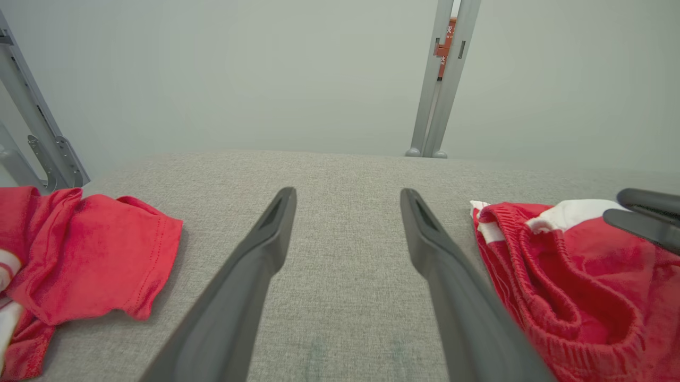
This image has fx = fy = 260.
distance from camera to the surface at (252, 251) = 0.074 m
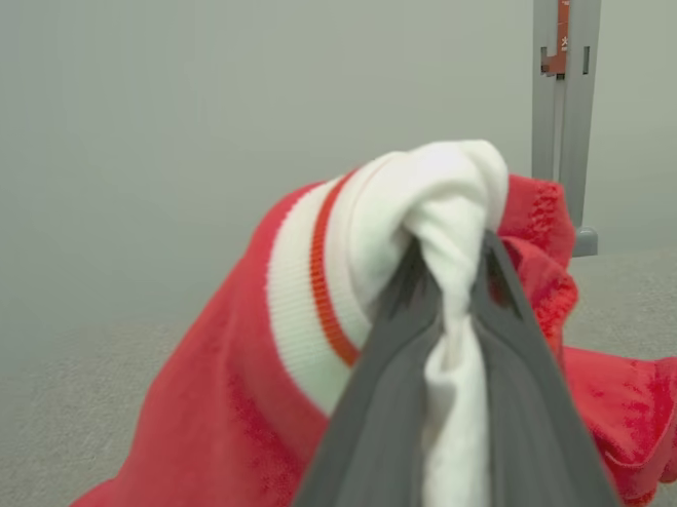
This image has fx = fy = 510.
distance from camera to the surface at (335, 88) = 0.627 m
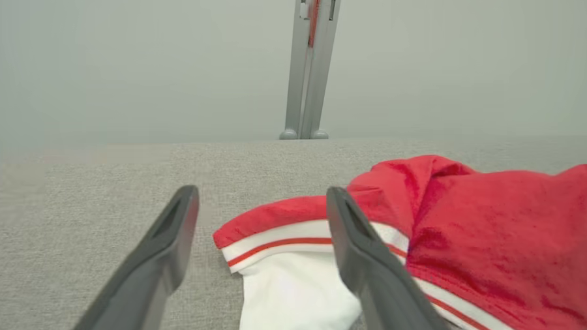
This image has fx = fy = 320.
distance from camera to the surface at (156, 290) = 0.067 m
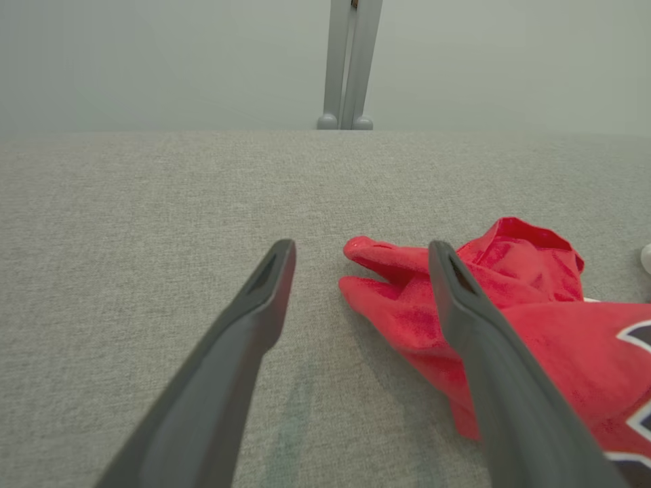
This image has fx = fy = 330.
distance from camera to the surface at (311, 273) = 0.197 m
